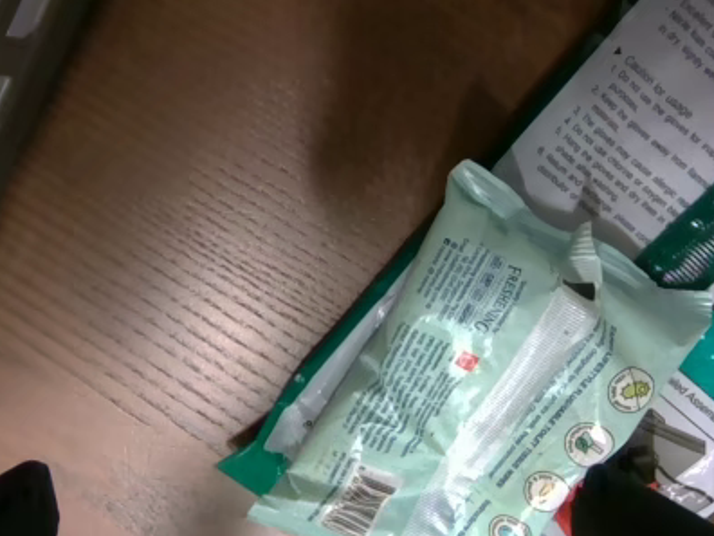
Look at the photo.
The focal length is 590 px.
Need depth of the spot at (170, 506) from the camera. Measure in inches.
Depth: 8.6 inches.
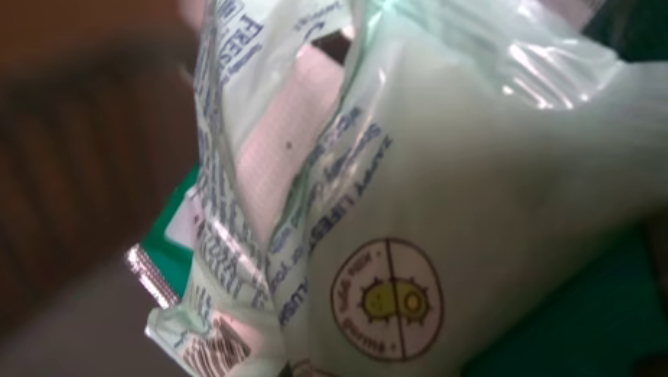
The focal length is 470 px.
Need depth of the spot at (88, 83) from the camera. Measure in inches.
Depth: 16.9 inches.
